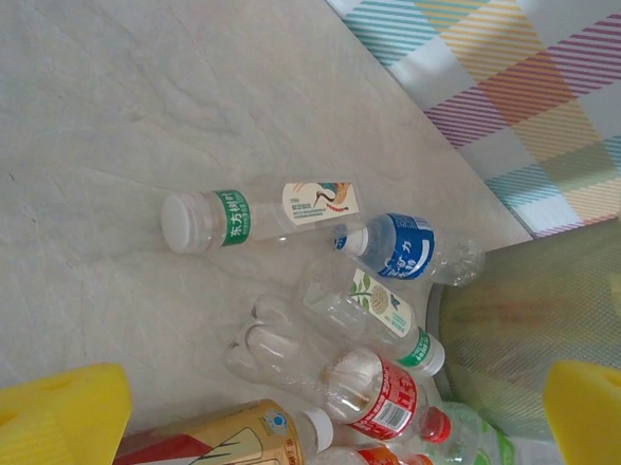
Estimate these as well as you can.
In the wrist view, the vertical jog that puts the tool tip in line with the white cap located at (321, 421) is 7.1 inches down.
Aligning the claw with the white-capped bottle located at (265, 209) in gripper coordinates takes 1.9 inches to the left and 1.8 inches down.
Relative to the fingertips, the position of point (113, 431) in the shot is lower.
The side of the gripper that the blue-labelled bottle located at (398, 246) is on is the right.
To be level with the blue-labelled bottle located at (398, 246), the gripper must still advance 10.7 inches.
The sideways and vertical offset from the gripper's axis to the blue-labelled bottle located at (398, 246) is 2.4 inches to the right and 4.5 inches down.
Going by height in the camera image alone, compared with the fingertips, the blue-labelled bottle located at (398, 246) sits higher.
